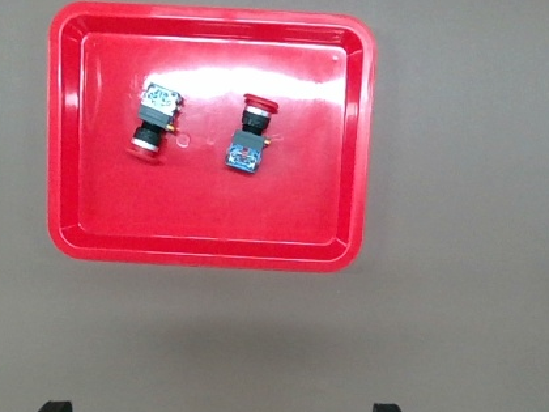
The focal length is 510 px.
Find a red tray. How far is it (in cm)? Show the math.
Location: (96, 191)
Endpoints: (49, 129), (369, 145)
Size in pixels = √((369 - 49)² + (145 - 129)²) = 320 px
Physical size ≈ 32.8 cm
Distance = focal length · physical size / size in pixels = 510 · 32.8 / 320 = 52.3 cm
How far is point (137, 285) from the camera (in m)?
0.567
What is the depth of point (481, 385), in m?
0.581
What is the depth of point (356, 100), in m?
0.528
